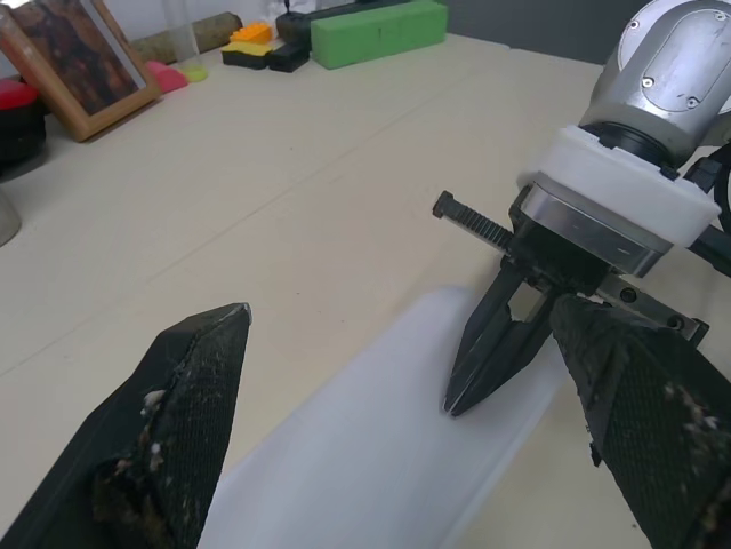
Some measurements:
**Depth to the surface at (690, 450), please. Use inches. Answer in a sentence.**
The distance from the camera to the surface at (690, 450) is 2.4in.

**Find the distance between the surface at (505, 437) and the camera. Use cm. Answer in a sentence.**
Relative to the camera, the surface at (505, 437) sits at a depth of 21.9cm.

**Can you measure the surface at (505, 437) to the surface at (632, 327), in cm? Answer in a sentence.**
From the surface at (505, 437) to the surface at (632, 327) it is 16.1cm.

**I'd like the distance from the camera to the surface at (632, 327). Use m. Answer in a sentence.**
The depth of the surface at (632, 327) is 0.076m.

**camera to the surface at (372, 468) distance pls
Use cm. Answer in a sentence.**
The surface at (372, 468) is at a depth of 21.1cm.

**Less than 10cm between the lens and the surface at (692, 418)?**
yes

